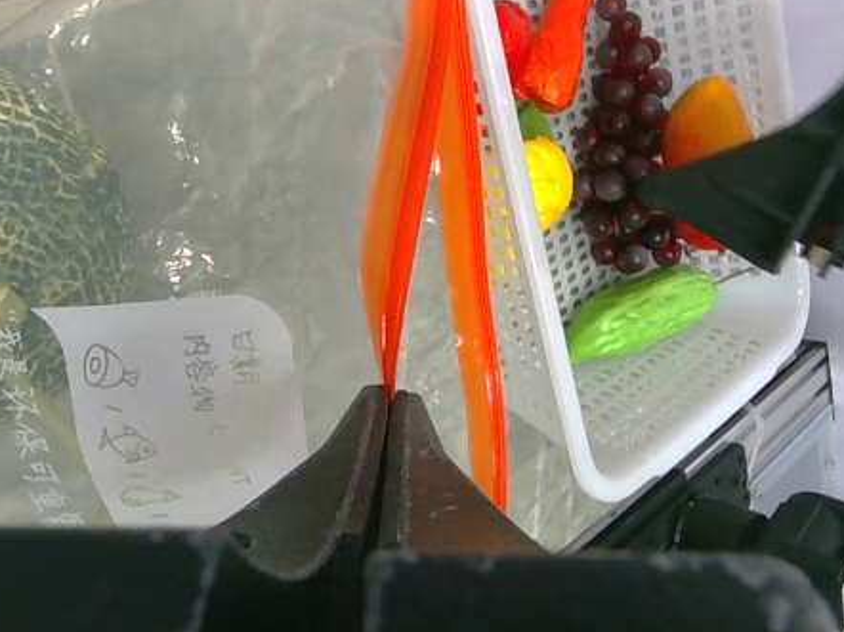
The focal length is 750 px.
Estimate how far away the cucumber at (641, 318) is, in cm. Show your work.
Actual size ≈ 4.4 cm
Edge pixels: (624, 284), (653, 342)
Size in the image = √((653 - 624)² + (342 - 284)²) = 65 px
Depth = focal length · actual size / size in the image = 750 · 4.4 / 65 = 50.8 cm
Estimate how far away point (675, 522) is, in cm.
61.2
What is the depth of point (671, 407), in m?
0.465
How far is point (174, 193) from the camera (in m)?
0.347
